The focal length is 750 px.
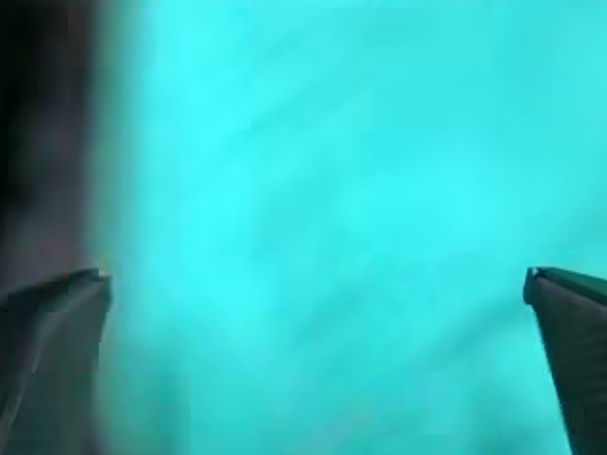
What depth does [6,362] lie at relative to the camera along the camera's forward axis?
0.072 m

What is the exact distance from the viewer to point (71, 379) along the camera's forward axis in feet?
0.277

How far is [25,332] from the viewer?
0.077 m

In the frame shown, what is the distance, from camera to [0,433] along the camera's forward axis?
6.5 centimetres

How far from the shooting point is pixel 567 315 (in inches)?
3.86

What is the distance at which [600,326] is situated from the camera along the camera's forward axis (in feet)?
0.291

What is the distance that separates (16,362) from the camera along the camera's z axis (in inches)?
2.82
